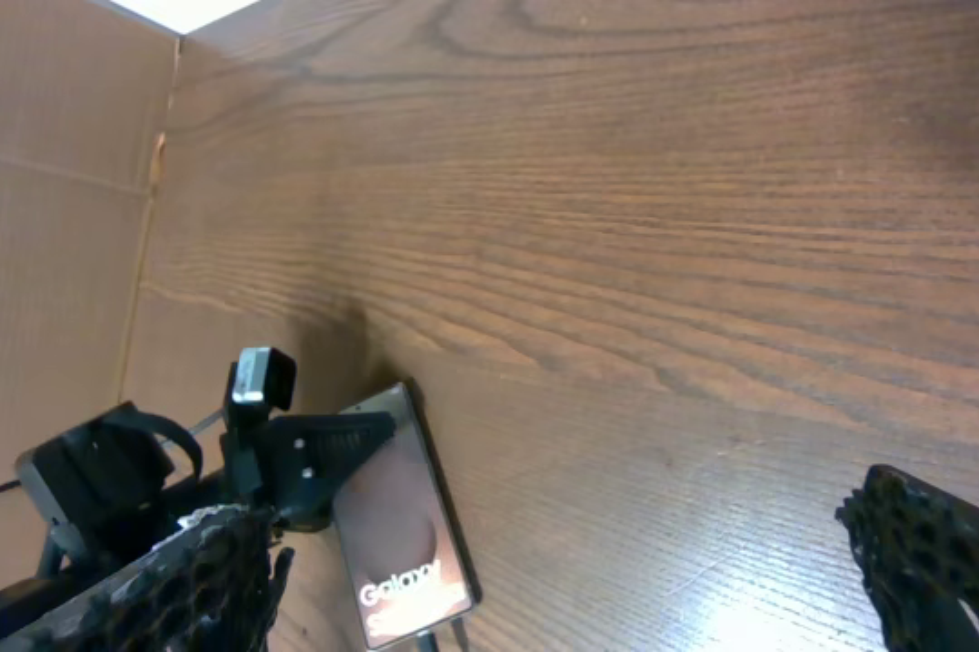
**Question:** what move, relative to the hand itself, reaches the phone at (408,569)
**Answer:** 8.9 cm left, 24.3 cm down and 21.8 cm forward from the fingertips.

